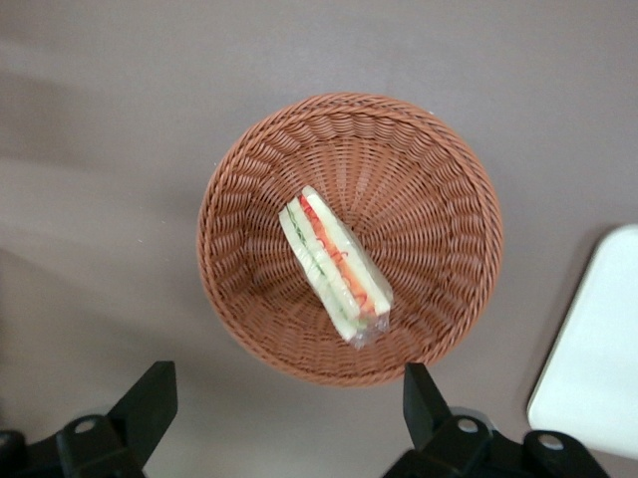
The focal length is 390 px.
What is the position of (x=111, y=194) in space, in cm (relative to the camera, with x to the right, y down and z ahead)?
(-23.1, -5.4, 42.2)

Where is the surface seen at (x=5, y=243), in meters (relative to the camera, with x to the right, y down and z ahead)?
(-0.363, -0.001, 0.441)

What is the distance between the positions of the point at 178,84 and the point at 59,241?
0.227 meters

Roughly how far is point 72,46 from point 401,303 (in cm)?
43.1

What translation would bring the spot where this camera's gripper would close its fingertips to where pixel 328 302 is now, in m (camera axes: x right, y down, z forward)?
(0.018, -0.004, 0.156)

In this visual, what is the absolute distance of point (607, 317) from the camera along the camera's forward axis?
1.419ft

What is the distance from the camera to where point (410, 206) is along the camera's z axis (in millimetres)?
400

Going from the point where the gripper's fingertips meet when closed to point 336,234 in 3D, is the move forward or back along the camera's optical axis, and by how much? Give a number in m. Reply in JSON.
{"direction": "forward", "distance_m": 0.177}

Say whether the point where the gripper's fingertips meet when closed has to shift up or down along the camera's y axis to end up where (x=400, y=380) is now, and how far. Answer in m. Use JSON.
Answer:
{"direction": "down", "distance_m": 0.112}

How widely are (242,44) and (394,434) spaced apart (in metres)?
0.480

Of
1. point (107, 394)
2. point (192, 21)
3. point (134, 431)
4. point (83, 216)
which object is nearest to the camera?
point (134, 431)

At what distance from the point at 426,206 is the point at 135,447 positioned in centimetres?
34.2

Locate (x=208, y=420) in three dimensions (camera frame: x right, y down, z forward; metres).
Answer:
(-0.144, 0.225, 0.489)

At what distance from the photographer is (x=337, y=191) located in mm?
399

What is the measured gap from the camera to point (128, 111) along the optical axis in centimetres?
40.0

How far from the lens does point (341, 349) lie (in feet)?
1.415

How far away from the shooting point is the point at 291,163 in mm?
396

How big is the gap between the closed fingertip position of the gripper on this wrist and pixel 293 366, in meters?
0.256

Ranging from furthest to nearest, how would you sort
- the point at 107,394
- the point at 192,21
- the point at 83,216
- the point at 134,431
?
the point at 107,394
the point at 83,216
the point at 192,21
the point at 134,431

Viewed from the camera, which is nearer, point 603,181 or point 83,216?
point 603,181

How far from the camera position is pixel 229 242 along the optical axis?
1.314 ft

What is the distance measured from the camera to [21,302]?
458 mm

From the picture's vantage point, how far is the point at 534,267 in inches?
16.68

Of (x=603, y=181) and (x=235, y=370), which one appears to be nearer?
(x=603, y=181)

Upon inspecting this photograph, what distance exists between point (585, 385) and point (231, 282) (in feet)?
1.406

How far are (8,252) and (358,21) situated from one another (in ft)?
1.515

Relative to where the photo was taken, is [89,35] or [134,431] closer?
[134,431]
